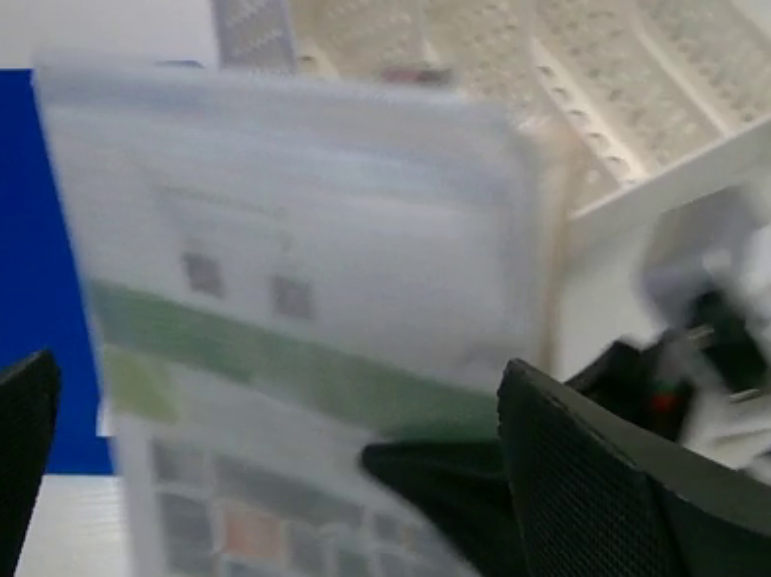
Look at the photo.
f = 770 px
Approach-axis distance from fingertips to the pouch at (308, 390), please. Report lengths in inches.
Approx. 3.1in.
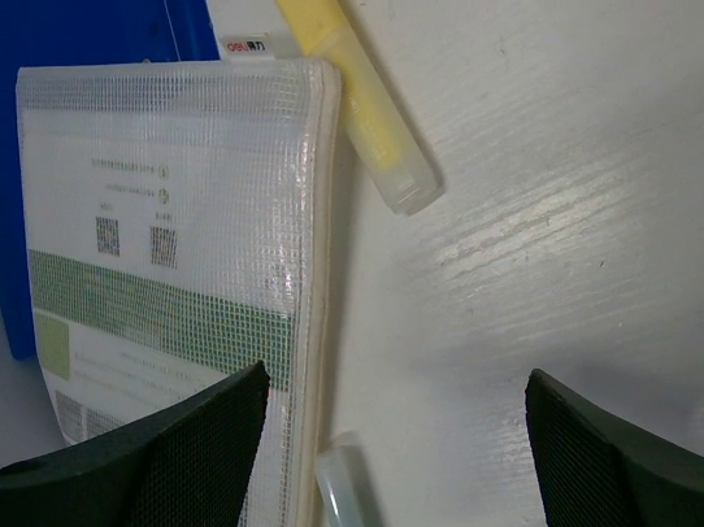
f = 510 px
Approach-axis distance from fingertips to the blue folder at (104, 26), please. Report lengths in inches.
Approx. 8.2in.
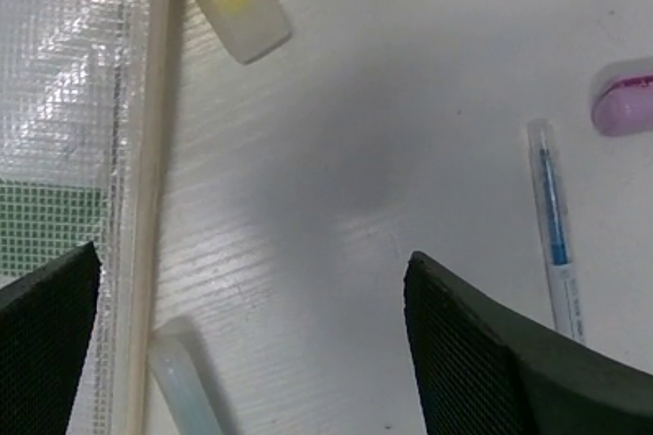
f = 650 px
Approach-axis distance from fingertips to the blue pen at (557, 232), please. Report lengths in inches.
Approx. 2.5in.
